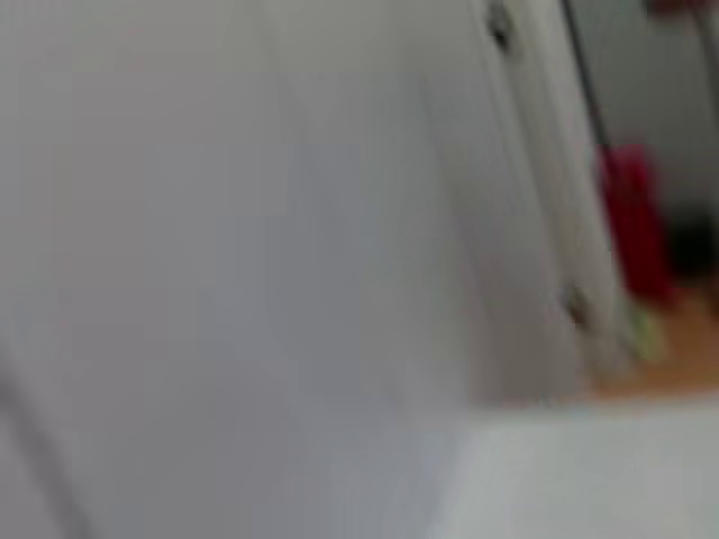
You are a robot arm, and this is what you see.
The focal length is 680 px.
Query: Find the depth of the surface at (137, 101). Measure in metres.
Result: 0.502m
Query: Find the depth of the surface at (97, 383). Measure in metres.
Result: 0.437m
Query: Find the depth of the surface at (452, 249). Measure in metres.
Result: 1.027m
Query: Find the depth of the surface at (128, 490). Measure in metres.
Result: 0.445m
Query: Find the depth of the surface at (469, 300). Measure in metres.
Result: 1.062m
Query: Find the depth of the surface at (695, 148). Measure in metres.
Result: 2.279m
